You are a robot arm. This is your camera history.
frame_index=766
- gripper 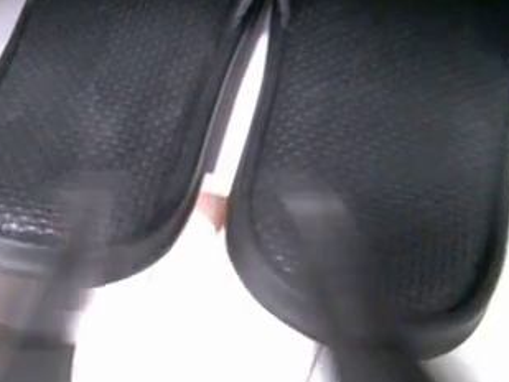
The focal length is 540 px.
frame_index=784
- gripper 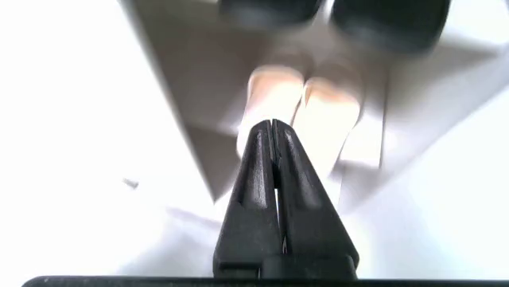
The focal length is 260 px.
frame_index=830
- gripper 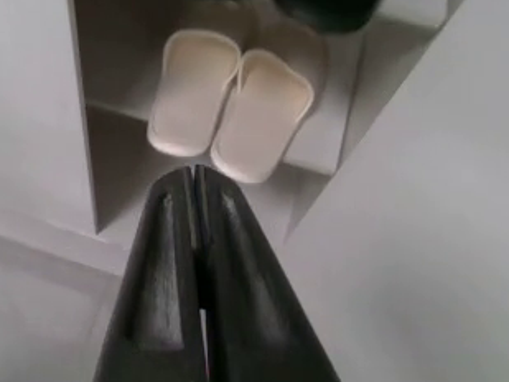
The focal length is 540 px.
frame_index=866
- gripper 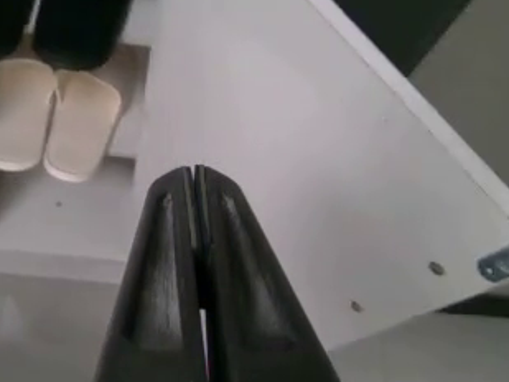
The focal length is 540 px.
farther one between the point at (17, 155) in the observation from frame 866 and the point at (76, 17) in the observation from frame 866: The point at (17, 155) in the observation from frame 866.
